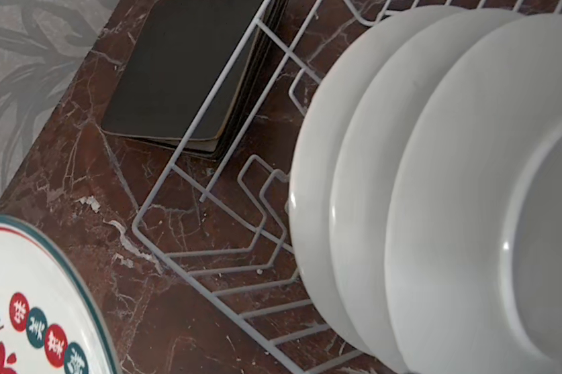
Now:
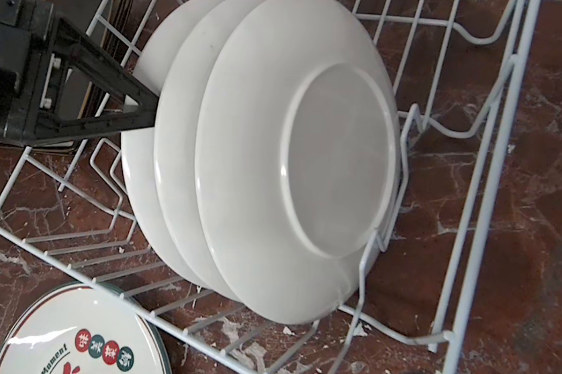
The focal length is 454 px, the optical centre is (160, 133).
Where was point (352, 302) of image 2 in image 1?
out of view
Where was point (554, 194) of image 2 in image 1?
out of view
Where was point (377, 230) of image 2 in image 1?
out of view
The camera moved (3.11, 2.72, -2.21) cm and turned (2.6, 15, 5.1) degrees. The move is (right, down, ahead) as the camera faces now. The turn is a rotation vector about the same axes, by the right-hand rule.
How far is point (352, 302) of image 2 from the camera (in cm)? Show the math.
Match in image 1: out of view, so can't triangulate
Depth by eye: about 33.7 cm
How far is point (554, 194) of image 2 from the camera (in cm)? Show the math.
Match in image 1: out of view, so can't triangulate
Depth by eye: about 30.7 cm
